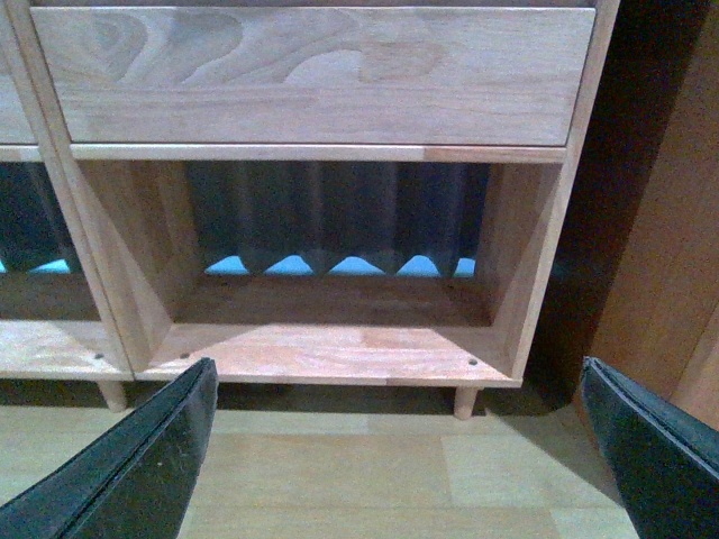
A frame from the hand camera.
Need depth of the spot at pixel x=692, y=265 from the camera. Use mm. 498 mm.
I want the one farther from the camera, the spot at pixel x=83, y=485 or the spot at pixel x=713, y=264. The spot at pixel x=713, y=264.
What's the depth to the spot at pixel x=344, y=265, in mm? 915 mm.
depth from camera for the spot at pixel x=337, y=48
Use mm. 432 mm.
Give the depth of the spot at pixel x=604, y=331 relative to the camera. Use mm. 665 mm.
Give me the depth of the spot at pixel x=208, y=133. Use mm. 475 mm.
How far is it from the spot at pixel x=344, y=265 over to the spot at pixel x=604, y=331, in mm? 482 mm.
